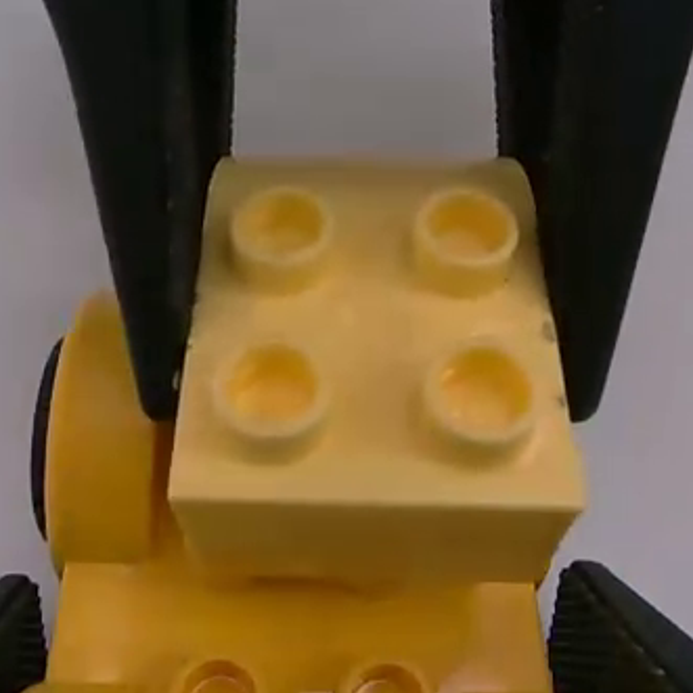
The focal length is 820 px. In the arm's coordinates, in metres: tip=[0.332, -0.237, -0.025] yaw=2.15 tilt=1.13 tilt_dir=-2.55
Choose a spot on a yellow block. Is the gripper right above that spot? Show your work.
Yellow block: at (375, 344)
Going straight down, the gripper lands at: (298, 616)
Offset right in the picture ≈ 0.008 m
Offset up in the picture ≈ 0.013 m
Picture right, in the arm's axes = (cos(yaw), sin(yaw)) = (cos(2.15), sin(2.15)) = (-0.547, 0.837)
Picture up, in the arm's axes = (-sin(yaw), cos(yaw)) = (-0.837, -0.547)
Move = offset right × picture right + offset up × picture up = 0.008 × (-0.547, 0.837) + 0.013 × (-0.837, -0.547) = (-0.015, 0.000) m
Goal = tip + move = (0.332, -0.237) + (-0.015, 0.000) = (0.317, -0.237) m
Distance to move = √((-0.015)² + 0.000²) = 0.015 m
Lined up (within 0.02 m)? 0.015 < 0.02, so yes
